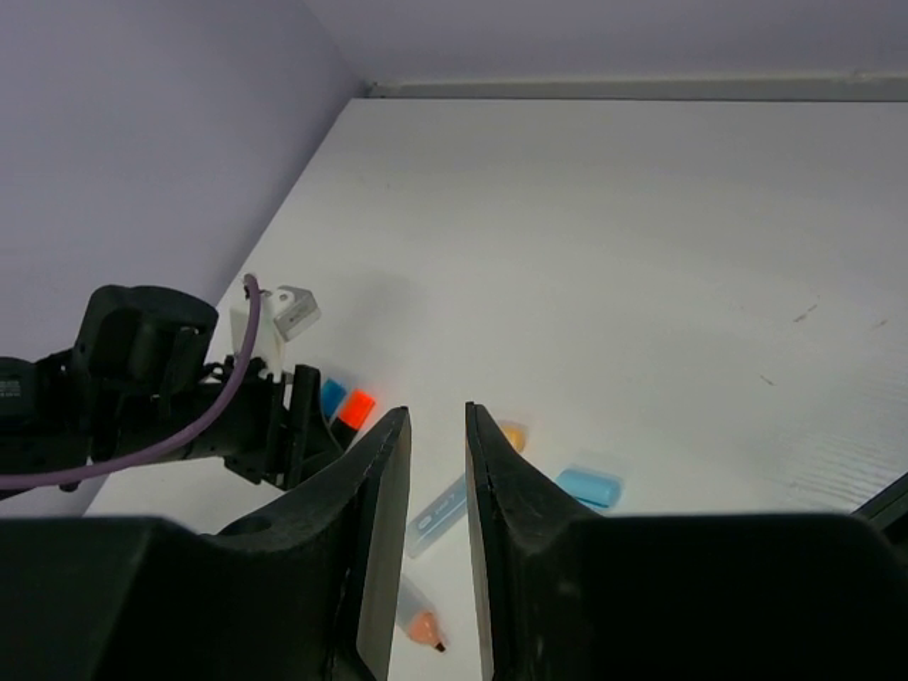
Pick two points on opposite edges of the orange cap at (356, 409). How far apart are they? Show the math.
True span ≈ 3.3 cm
Opposite edges: (348, 424), (366, 393)
Span in pixels = √((366 - 348)² + (424 - 393)²) = 36 px
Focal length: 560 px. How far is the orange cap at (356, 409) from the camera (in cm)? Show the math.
Depth = focal length × true span / span in pixels = 560 × 3.3 / 36 = 51.3 cm
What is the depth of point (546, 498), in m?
0.09
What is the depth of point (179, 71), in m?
0.65
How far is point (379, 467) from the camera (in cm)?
10.6
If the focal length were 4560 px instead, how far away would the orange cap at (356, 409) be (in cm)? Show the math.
Depth = focal length × true span / span in pixels = 4560 × 3.3 / 36 = 418.0 cm
